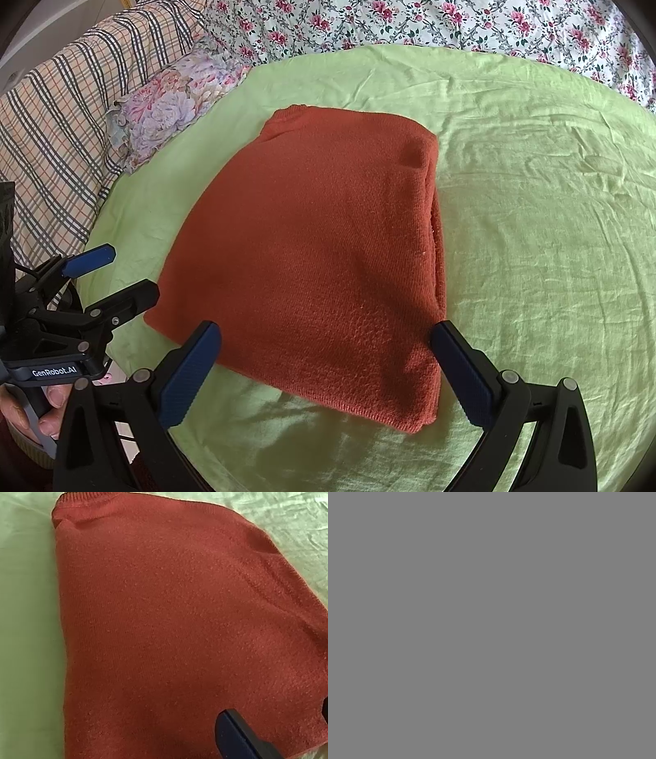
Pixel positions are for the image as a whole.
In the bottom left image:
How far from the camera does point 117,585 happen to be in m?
0.225

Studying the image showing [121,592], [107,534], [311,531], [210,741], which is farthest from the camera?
[311,531]

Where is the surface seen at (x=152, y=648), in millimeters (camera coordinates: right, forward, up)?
(-8, 193, -15)

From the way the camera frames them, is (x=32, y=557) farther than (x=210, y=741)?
Yes

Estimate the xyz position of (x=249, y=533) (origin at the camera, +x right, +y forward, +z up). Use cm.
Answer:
(10.3, 31.2, 10.5)

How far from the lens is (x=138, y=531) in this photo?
284 mm

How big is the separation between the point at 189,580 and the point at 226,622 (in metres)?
0.049

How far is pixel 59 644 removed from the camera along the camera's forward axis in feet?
0.732

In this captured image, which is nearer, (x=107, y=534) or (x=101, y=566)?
(x=101, y=566)

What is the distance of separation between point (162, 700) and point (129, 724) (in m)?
0.025

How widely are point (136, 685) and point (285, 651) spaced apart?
0.386 ft

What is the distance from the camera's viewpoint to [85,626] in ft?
0.658

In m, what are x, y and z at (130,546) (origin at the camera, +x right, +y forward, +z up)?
(-0.030, 0.263, 0.075)

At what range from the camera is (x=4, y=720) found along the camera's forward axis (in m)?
0.174

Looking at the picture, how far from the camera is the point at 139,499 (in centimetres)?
32.5

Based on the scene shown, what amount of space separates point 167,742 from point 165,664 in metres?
0.051

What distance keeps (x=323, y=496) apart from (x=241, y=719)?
1.829ft

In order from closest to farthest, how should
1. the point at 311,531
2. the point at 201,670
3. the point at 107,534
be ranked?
the point at 201,670, the point at 107,534, the point at 311,531

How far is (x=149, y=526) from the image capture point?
0.299m

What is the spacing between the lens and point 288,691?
18.7 centimetres

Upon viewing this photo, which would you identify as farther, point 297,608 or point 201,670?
point 297,608

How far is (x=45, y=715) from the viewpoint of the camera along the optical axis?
0.601 ft

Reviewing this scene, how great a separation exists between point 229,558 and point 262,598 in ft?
0.176
